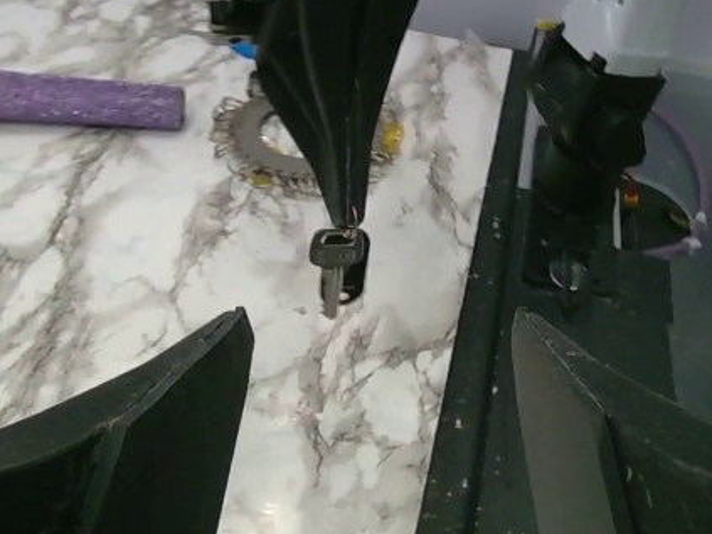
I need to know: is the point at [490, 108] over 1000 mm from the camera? nope
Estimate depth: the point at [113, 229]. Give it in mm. approximately 509 mm
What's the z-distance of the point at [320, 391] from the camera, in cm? approximately 42.3 cm
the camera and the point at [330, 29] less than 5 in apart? nope
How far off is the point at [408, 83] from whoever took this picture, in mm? approximately 661 mm
